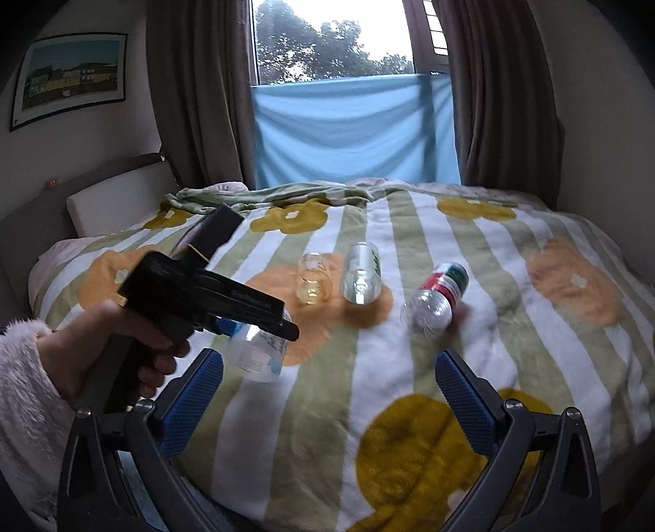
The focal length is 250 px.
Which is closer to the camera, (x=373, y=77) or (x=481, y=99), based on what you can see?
(x=481, y=99)

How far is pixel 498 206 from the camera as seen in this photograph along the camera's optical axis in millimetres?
646

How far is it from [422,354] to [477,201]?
2.053ft

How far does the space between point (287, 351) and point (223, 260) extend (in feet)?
1.181

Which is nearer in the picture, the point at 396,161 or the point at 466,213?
the point at 466,213

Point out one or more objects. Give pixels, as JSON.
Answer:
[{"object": "fluffy sleeve", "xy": [25, 389]}]

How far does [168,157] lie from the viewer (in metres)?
1.141

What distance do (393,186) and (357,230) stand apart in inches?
12.60

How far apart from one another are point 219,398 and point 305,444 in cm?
12.4

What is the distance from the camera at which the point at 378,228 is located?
64.0 cm

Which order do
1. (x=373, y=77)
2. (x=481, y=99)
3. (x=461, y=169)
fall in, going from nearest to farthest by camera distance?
1. (x=481, y=99)
2. (x=373, y=77)
3. (x=461, y=169)

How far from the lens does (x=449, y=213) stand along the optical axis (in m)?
0.637

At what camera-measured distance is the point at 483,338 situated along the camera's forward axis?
0.298 metres

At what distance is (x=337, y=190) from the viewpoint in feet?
2.699

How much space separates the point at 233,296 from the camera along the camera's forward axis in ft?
0.562

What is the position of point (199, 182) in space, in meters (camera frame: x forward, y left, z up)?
(1.256, 0.746, 0.566)

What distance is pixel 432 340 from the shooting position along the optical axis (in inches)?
12.38

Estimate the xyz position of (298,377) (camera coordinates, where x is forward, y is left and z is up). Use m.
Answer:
(0.292, 0.036, -0.121)
